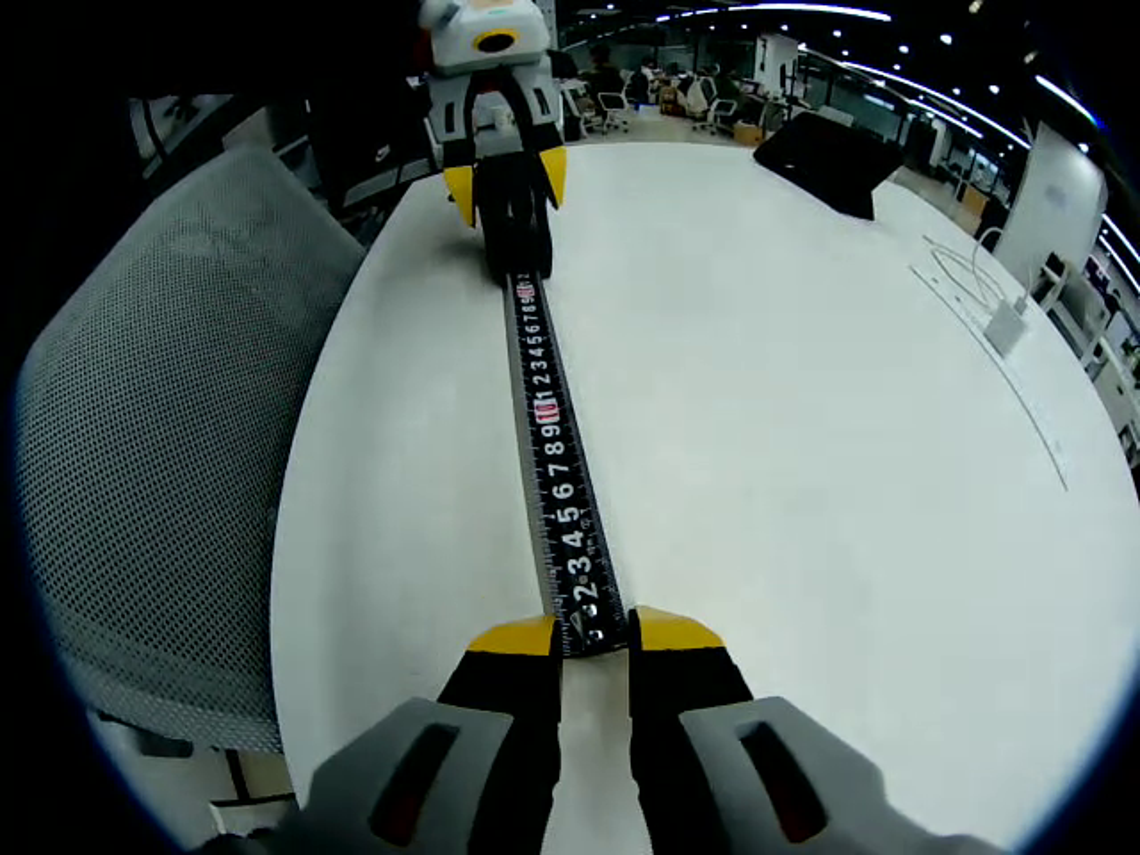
(1) Tell me the distance from the camera to the tape measure. [centimeters] Leave out the unit.
Solution: 13.7
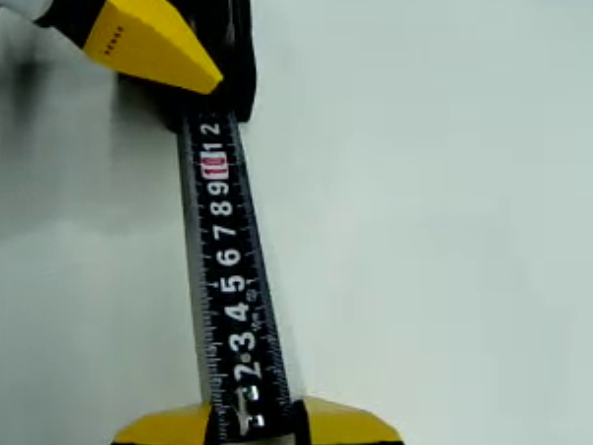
(2) Tell me the distance from the camera to the tape measure. [centimeters] Leave out the unit.
Solution: 12.3
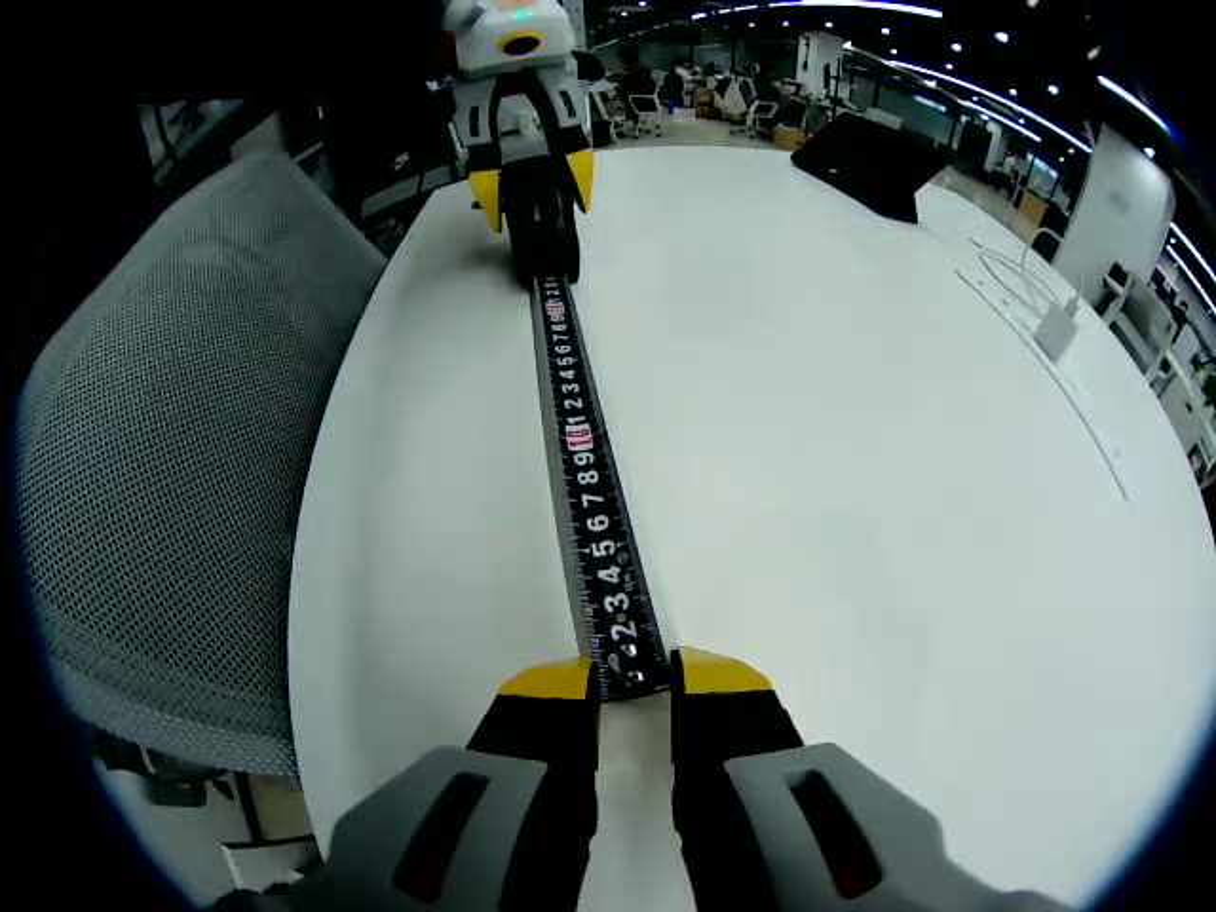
(3) Tell me the distance from the camera to the tape measure. [centimeters] Leave out the unit.
Solution: 13.5
